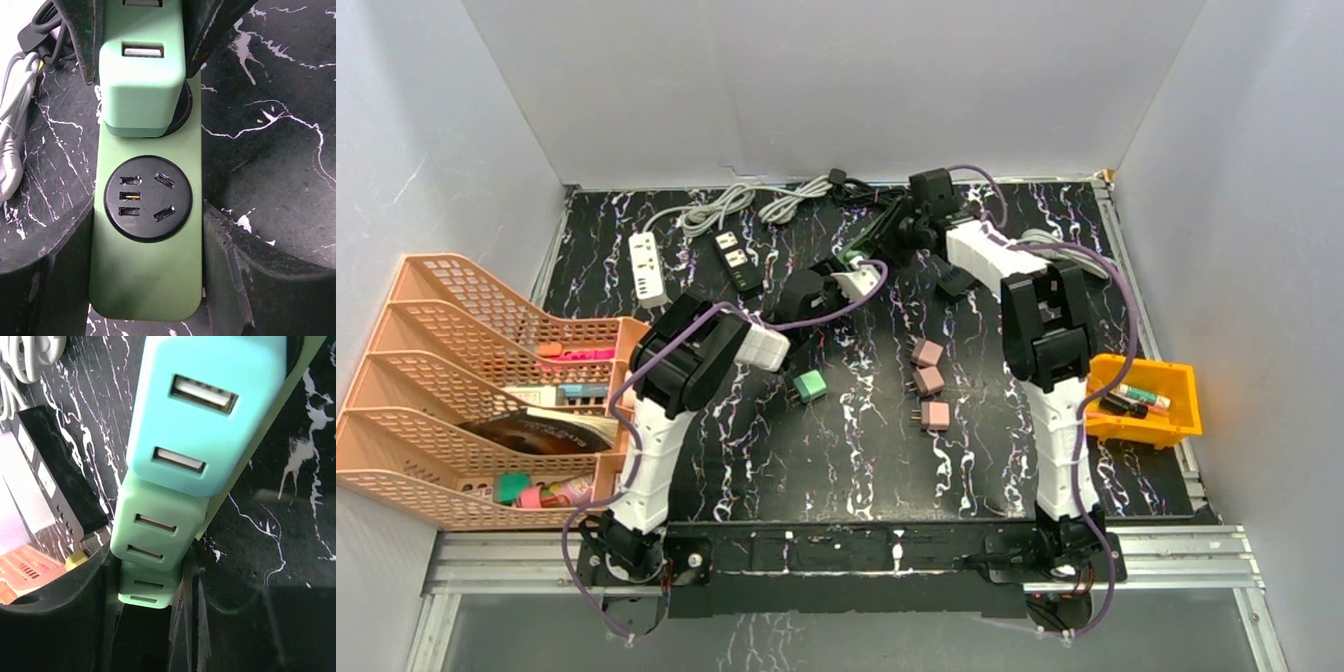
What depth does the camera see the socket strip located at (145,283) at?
11.8 cm
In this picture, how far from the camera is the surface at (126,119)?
10.8 cm
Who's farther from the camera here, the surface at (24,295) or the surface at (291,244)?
the surface at (291,244)
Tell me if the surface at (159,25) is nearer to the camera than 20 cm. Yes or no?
yes
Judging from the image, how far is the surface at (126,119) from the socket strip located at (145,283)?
6.4 cm
